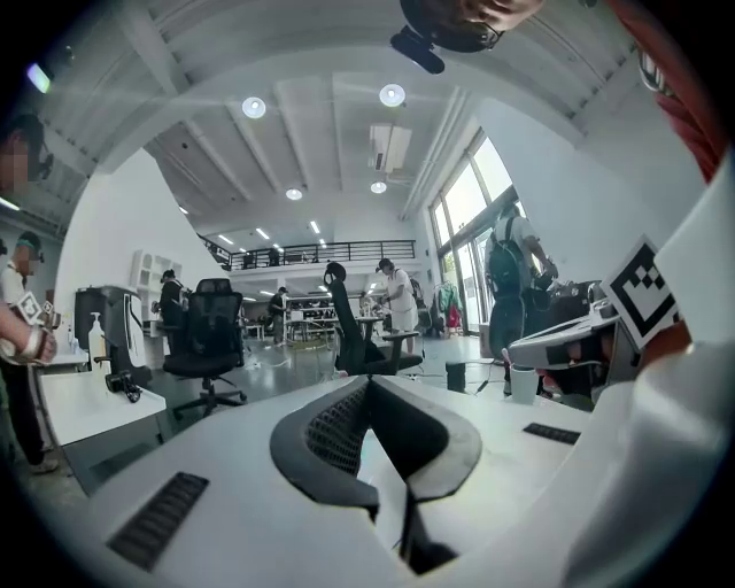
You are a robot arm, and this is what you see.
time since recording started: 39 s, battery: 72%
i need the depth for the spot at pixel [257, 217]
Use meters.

6.44 meters.

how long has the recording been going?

it's been going for 39 seconds.

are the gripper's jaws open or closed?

they're partly open, with a gap between them.

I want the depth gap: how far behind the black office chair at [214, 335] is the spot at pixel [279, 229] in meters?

5.47 meters.

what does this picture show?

a wide, warped view from a gripper looking out over a busy indoor workspace with people, tables and chairs.

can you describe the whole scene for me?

it's a fisheye view of a big, bright room with white walls, a high ceiling with round lights, and a railed balcony at the back. several people are standing around at tables, and there are dark office chairs in the middle of the floor. a dark two-sided gripper on a white surface fills the bottom of the view.

